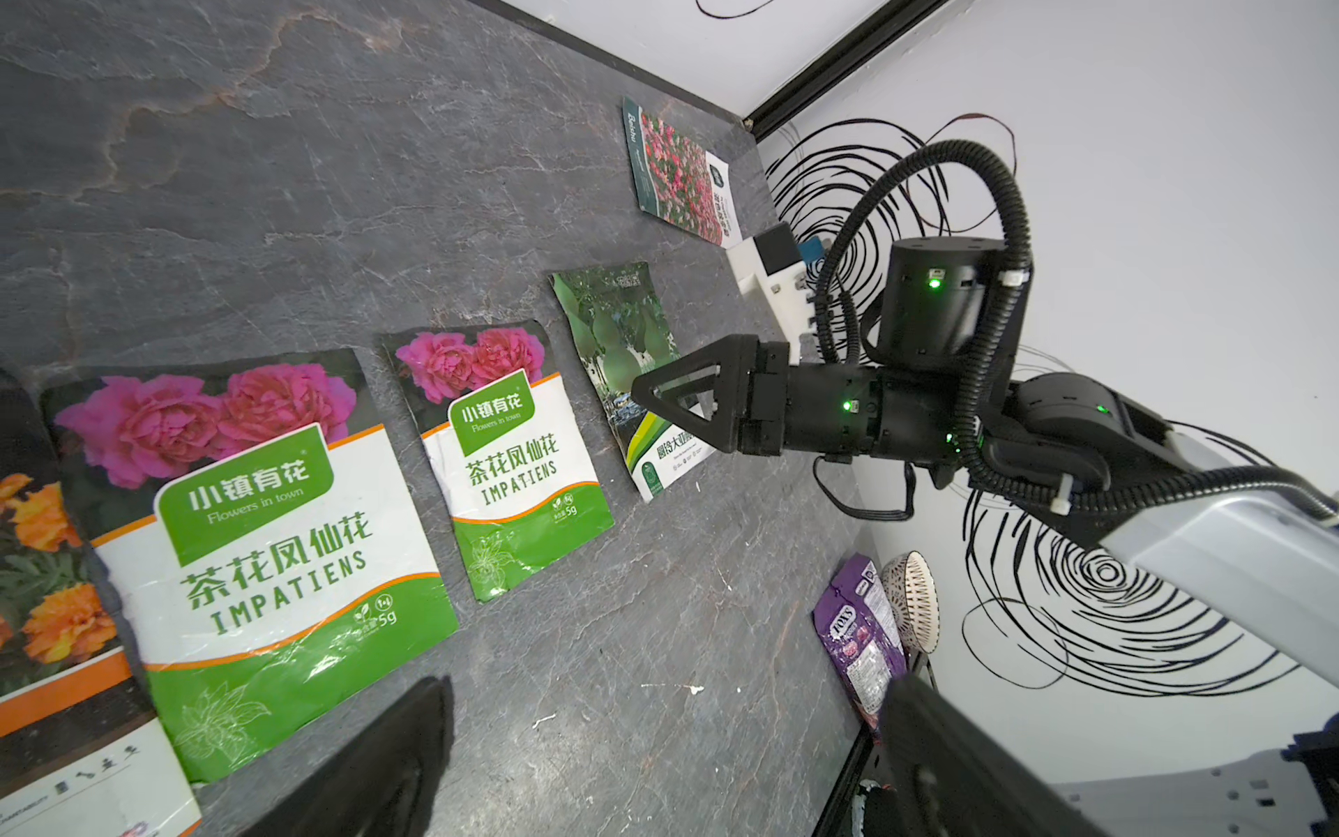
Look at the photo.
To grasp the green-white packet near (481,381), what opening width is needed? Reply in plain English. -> The green-white packet near (481,381): about 9.9 cm.
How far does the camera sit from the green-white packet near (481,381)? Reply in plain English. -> Depth: 28.7 cm.
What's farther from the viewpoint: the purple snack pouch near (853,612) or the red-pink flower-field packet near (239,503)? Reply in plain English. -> The purple snack pouch is further away.
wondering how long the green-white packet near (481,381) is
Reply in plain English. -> around 14.7 cm
